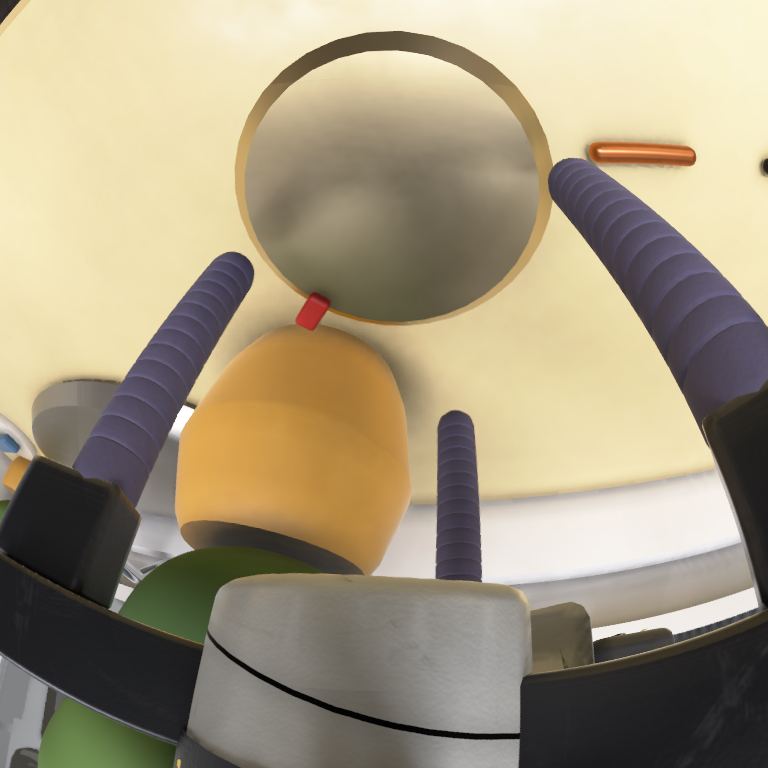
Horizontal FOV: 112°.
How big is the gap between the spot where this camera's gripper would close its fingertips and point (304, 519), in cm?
15.9

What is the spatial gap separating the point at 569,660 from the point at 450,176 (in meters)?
0.14

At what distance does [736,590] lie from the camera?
14.09 inches

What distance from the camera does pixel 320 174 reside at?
127 mm

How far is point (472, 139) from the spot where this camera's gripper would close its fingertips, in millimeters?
60

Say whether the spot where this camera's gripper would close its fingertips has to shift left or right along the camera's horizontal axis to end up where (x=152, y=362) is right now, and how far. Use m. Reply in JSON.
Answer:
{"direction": "left", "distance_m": 0.068}

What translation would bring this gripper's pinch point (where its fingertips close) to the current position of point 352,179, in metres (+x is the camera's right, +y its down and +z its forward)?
(-0.023, -0.043, -0.009)

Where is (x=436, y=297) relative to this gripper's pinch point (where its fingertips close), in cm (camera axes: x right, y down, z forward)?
(1.0, -0.5, 2.4)

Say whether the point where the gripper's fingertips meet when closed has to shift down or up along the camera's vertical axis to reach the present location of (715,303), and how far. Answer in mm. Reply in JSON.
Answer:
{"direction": "down", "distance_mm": 20}

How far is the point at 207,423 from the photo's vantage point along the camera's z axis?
0.843 ft

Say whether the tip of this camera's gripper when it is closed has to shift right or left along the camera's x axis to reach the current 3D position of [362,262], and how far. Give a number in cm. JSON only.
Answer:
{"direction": "left", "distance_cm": 2.1}

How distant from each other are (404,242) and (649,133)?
224 mm

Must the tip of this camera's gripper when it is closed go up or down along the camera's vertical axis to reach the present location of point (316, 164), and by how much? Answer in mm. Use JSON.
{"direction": "up", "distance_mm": 48}

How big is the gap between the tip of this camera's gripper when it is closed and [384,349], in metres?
0.23

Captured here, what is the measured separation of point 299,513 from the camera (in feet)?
0.75

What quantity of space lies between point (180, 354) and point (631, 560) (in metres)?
0.57

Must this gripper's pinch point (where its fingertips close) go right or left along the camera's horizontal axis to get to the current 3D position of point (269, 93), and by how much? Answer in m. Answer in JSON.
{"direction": "left", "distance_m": 0.053}

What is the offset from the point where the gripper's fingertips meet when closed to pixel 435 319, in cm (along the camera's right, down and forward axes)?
(1.1, 0.2, 3.7)

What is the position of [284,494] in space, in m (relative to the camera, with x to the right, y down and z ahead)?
(-0.061, 0.068, 0.229)

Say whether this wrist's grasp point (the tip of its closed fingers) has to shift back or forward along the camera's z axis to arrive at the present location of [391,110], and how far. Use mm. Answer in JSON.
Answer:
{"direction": "back", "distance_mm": 29}
